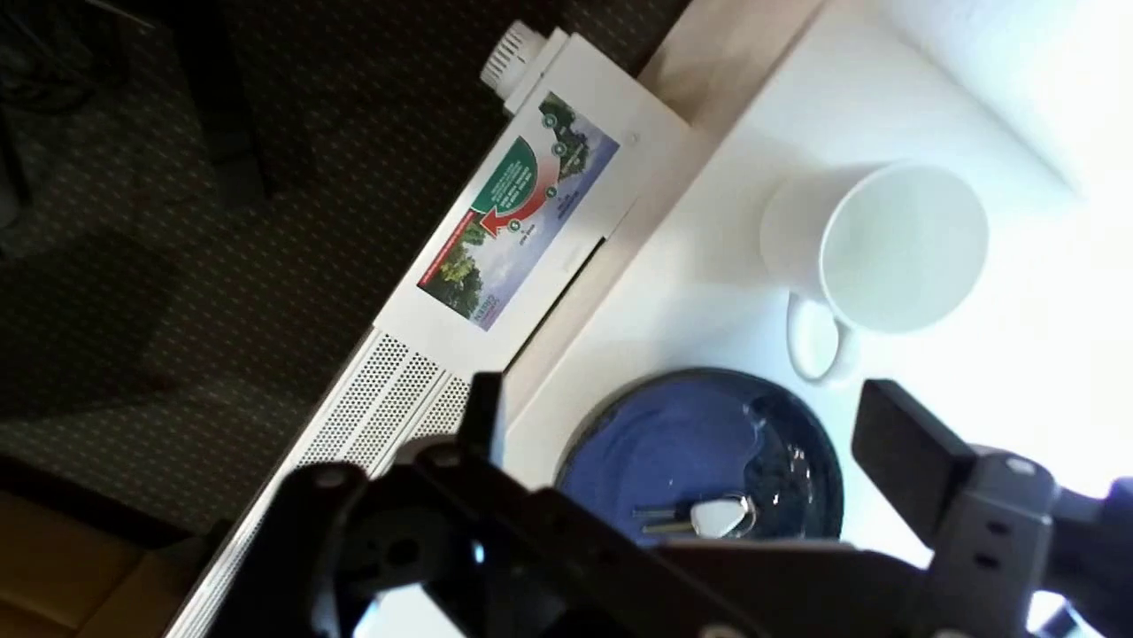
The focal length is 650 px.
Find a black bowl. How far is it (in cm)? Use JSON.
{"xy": [656, 425], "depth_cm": 43.3}
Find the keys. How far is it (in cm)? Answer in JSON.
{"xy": [720, 516], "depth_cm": 43.5}
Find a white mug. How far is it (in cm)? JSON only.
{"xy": [904, 249], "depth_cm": 34.9}
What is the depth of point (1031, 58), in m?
0.37
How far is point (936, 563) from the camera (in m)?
0.08
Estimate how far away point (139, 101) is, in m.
1.06
